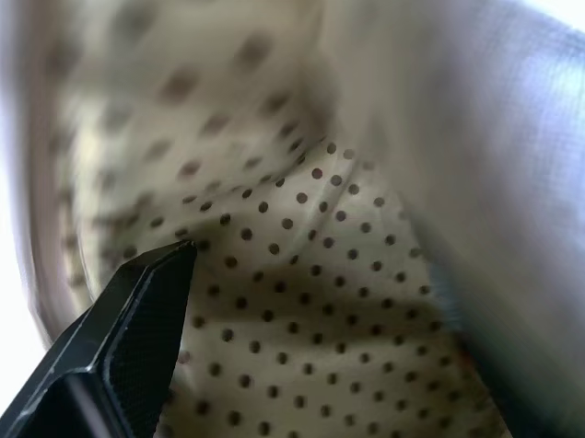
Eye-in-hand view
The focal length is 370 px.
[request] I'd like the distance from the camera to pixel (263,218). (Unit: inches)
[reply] 4.0
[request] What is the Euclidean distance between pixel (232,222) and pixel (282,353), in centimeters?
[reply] 3.8
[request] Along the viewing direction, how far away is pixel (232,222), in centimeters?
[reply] 9.9
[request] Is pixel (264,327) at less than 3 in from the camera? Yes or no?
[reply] No.
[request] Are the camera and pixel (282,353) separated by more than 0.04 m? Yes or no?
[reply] Yes.
